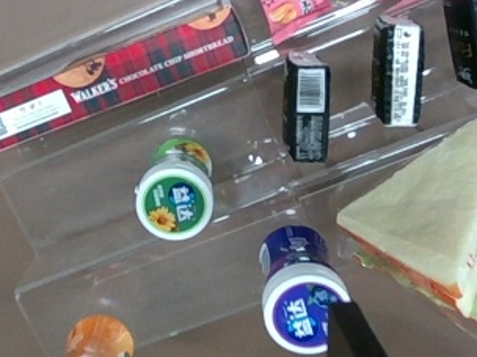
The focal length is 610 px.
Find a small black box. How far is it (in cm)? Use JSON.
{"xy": [306, 75], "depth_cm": 42.9}
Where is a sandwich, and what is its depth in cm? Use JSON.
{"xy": [440, 221], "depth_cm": 36.7}
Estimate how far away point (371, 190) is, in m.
0.43
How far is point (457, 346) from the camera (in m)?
0.62
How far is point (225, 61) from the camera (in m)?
0.47
